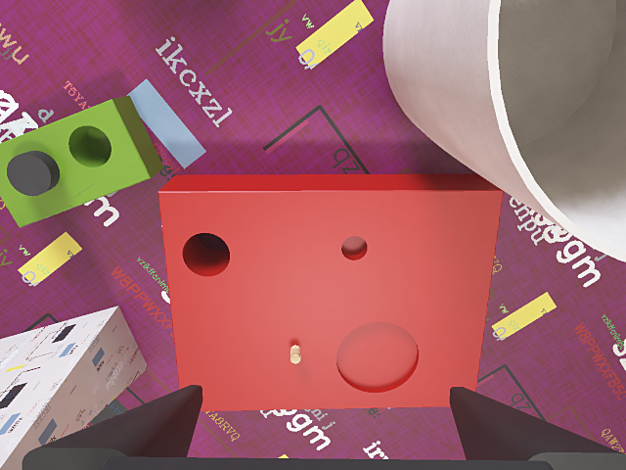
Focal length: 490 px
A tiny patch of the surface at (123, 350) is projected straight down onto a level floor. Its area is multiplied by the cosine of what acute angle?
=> 90°.
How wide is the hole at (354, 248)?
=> 1.2 cm.
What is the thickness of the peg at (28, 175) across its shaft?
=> 1.9 cm.
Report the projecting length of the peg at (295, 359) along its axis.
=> 0.9 cm.
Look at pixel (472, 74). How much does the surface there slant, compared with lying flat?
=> 90°.
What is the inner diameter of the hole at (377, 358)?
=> 4.2 cm.
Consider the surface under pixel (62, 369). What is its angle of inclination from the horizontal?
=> 90°.
